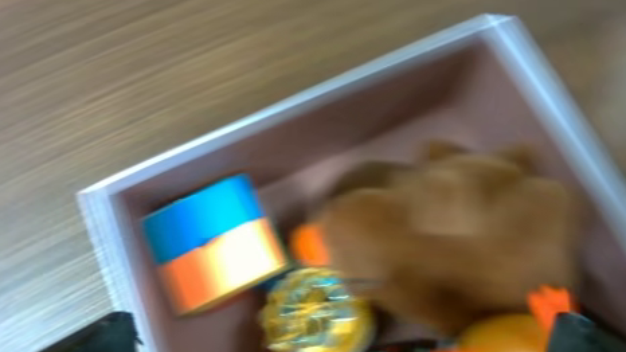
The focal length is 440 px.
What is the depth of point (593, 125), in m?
0.276
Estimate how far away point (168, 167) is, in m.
0.184
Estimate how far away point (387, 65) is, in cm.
19.1
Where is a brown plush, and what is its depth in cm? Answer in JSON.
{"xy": [449, 237], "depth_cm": 17.5}
